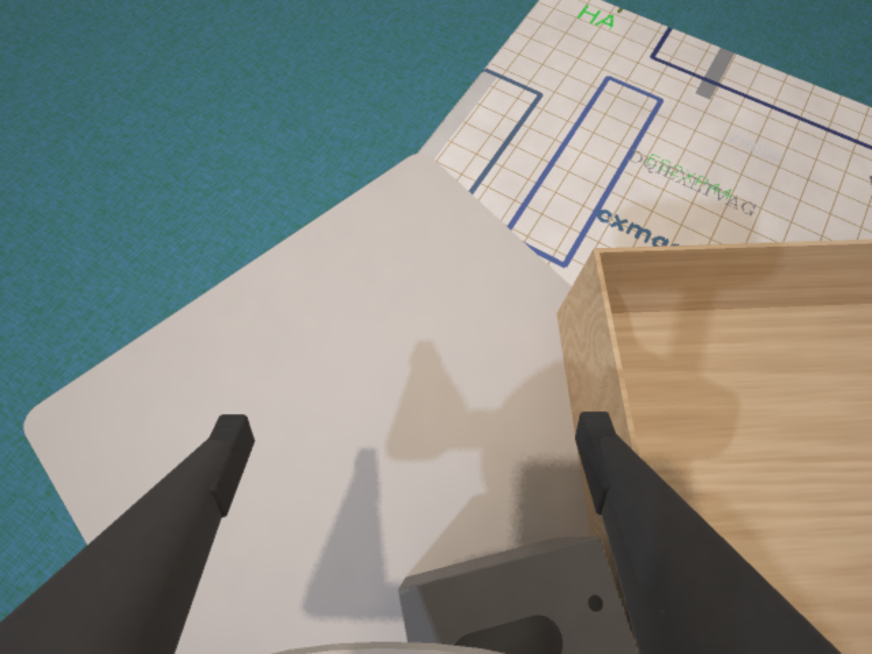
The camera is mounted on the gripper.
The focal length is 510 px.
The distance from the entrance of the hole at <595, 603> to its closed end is 4 mm.
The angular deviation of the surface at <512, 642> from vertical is 90°.
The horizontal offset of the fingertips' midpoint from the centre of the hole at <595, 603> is 77 mm.
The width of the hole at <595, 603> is 5 mm.
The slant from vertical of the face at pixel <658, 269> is 0°.
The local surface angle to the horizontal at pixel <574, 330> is 90°.
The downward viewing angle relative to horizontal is 67°.
